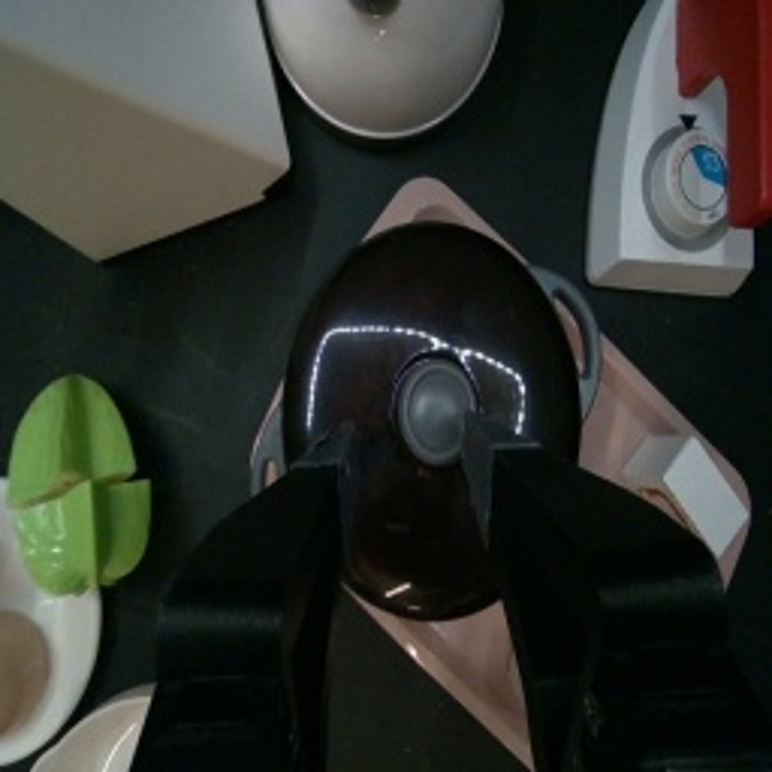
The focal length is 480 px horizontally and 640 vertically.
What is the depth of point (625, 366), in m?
0.238
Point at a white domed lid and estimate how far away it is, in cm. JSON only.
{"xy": [387, 52], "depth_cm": 21.3}
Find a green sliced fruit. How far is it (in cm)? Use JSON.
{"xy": [79, 499], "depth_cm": 19.2}
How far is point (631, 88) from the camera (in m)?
0.240
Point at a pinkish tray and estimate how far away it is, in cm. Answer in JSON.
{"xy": [616, 420], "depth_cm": 24.6}
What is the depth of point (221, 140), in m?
0.190
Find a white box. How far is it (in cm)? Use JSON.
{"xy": [125, 137], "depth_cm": 17.0}
